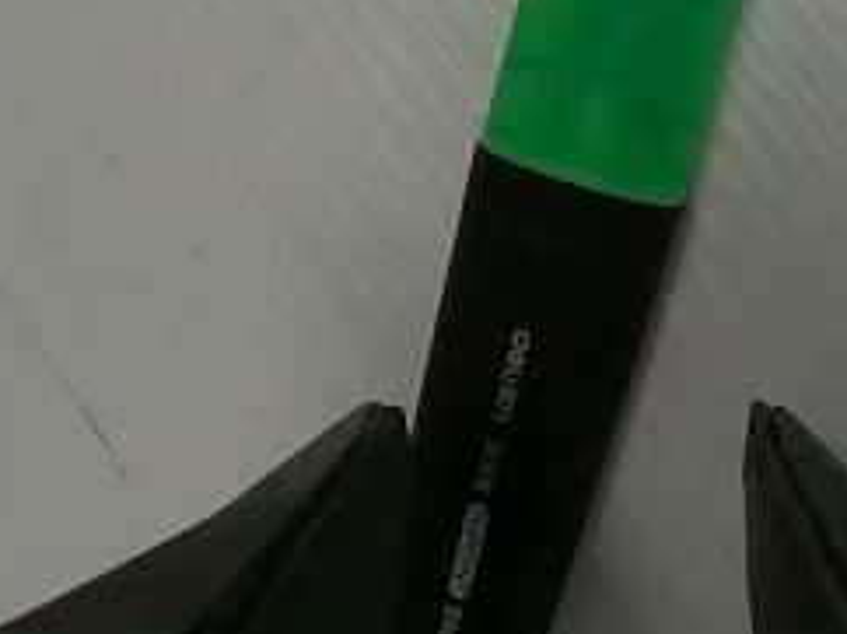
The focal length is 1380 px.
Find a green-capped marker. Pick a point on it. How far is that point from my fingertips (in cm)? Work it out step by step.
Where the fingertips would meet: pixel (572, 440), depth ≈ 14.9 cm
Green-capped marker: pixel (617, 47), depth ≈ 16.5 cm
Forward = object depth − fingertip depth = 16.5 − 14.9 = 1.6 cm
Right of the fingertips ≈ 0.5 cm
Down from the fingertips ≈ -4.5 cm
Total distance = √(forward² + right² + down²) = √(1.6² + 0.5² + (-4.5)²) = 4.8 cm
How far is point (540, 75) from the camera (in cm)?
16.7
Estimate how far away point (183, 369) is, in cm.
20.4
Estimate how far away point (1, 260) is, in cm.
21.0
